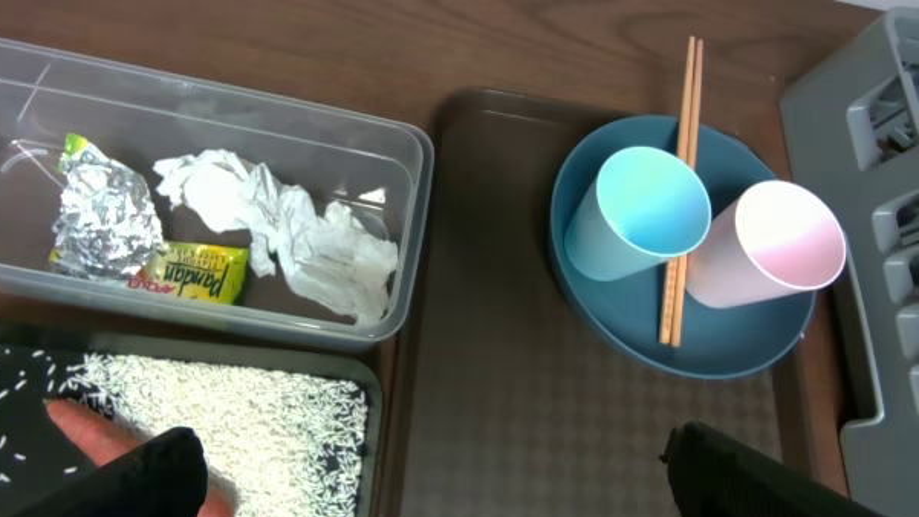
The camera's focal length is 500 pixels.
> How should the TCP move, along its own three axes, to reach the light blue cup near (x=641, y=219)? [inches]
In the end effector's frame, the offset from the fingertips to the light blue cup near (x=641, y=219) is 5.9 in right, 1.9 in down and 10.7 in forward.
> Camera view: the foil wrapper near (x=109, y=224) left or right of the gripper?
It's left for the foil wrapper near (x=109, y=224).
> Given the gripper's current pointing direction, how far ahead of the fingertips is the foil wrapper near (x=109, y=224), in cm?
23.7 cm from the fingertips.
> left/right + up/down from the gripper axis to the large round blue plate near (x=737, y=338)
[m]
In the end effector's frame, pointing the fingers straight at the large round blue plate near (x=737, y=338) calls for a shift of 0.223 m right and 0.128 m down.
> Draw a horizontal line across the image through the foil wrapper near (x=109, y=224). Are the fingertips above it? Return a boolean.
False.
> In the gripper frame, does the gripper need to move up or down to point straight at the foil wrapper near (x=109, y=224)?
To aim directly at the foil wrapper near (x=109, y=224), the end effector must shift, in its own frame, down.
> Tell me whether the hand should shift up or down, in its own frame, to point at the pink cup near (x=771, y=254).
For pointing at the pink cup near (x=771, y=254), the required vertical shift in the end effector's frame is down.
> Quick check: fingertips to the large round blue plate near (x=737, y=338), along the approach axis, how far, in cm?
23.4 cm.
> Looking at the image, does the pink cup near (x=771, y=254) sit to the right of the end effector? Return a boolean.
True
